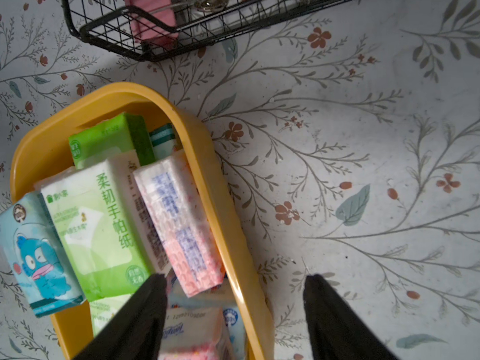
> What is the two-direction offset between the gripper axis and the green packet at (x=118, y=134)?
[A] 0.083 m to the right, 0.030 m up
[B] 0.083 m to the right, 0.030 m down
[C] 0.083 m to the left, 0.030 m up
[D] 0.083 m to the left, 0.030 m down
C
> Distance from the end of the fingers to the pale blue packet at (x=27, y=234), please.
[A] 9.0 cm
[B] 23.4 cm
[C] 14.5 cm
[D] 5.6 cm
C
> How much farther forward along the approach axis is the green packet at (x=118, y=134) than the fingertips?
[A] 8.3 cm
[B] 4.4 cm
A
